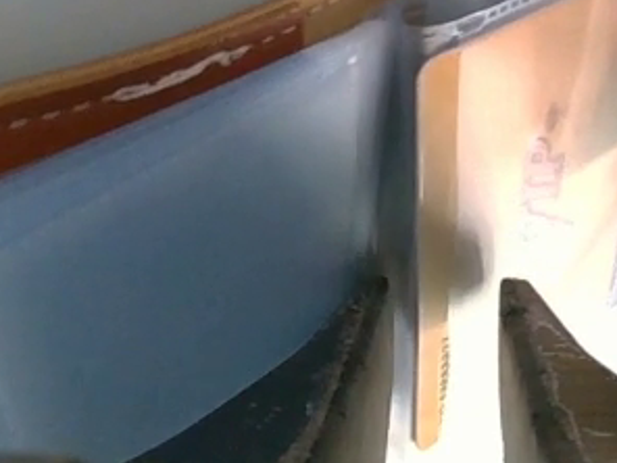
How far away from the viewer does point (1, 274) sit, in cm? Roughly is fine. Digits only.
10
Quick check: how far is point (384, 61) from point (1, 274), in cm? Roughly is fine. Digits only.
5
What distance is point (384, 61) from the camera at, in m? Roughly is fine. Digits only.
0.12
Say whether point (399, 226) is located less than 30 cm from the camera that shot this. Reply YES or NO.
YES
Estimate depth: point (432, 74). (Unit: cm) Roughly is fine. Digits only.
12
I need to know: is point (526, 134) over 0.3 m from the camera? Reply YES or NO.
NO
